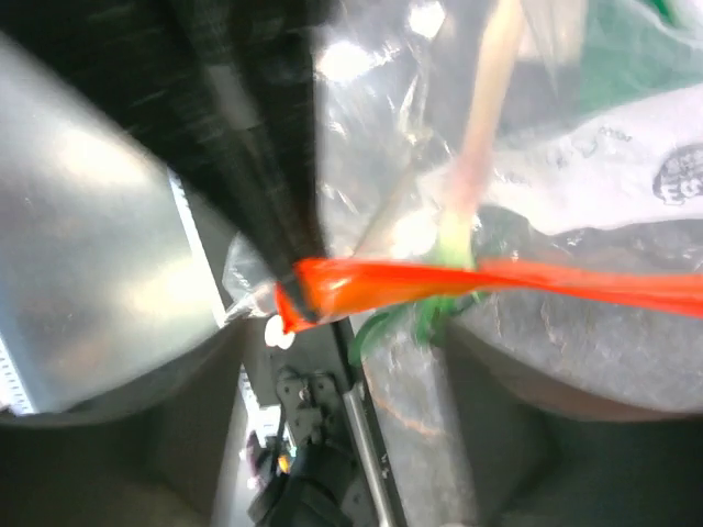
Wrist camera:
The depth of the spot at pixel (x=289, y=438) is 483mm.
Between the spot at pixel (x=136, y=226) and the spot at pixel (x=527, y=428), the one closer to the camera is the spot at pixel (x=527, y=428).
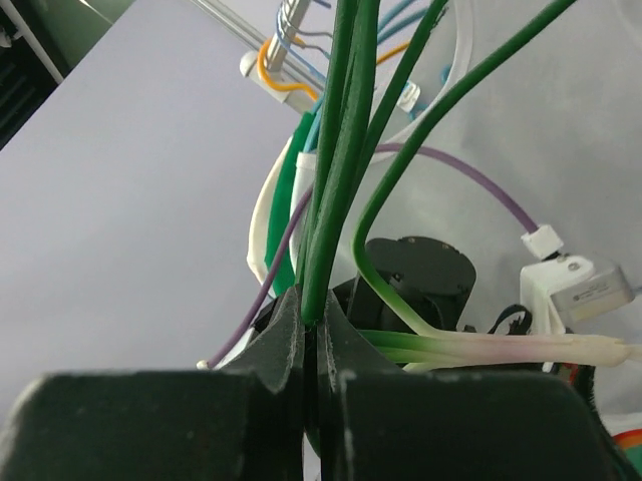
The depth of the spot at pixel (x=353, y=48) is 119mm.
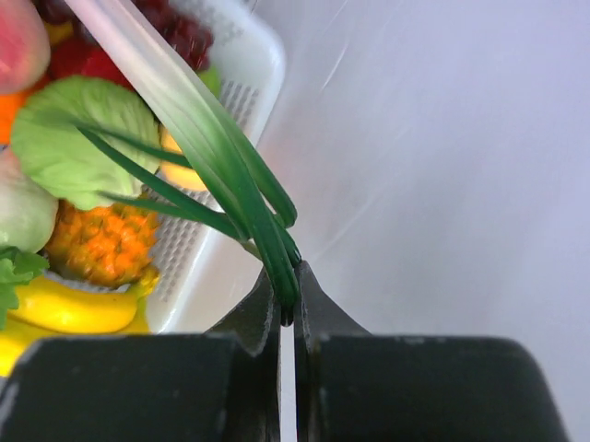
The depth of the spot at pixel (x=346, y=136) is 279mm.
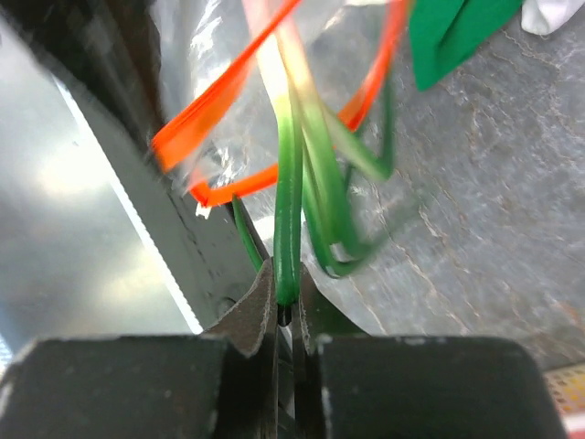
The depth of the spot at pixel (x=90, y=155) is 437mm.
